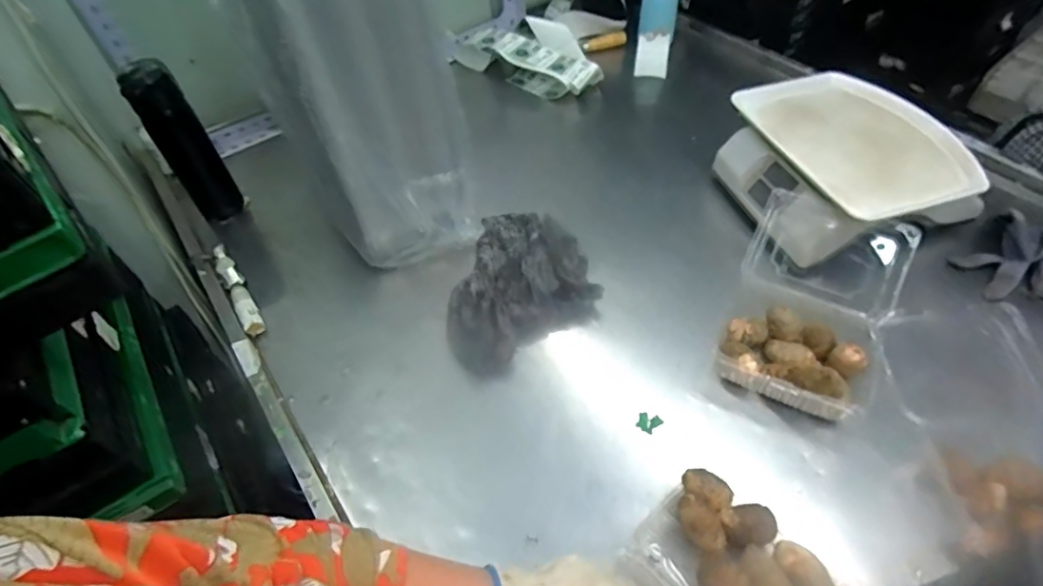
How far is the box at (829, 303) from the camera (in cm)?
68.0
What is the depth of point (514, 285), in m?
0.745
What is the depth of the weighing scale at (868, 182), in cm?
80.9
